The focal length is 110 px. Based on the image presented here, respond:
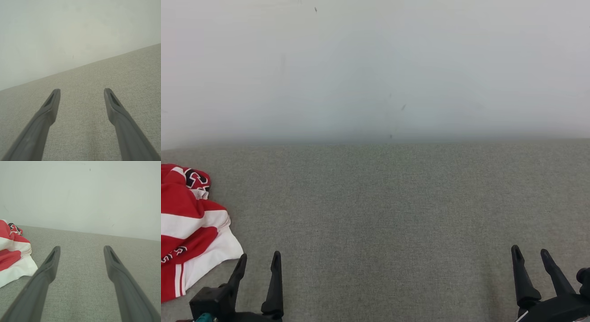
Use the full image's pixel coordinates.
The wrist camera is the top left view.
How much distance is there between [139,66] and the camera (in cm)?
31.3

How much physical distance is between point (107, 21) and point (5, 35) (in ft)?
1.697

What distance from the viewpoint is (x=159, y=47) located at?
1.267 ft

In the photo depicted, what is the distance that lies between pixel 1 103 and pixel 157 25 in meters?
0.747

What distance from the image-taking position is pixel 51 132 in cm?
23.0

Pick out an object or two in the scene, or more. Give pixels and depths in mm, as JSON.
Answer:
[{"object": "wall", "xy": [9, 45], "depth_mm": 615}]

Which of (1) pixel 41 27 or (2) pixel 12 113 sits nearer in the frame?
(2) pixel 12 113

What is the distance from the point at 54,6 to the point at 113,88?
18.25 inches

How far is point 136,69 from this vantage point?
309mm

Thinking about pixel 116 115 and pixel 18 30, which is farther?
pixel 18 30

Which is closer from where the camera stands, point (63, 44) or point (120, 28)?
point (120, 28)

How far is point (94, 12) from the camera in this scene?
1.667 feet

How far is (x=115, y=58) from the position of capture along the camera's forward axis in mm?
422

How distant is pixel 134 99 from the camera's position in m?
0.225

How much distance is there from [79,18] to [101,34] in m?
0.122

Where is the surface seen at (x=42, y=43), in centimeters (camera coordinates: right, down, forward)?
(-19.9, -19.1, 59.7)

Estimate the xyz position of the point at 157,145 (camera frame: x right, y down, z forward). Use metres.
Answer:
(0.114, 0.098, 0.148)

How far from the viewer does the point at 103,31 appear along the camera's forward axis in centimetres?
54.1
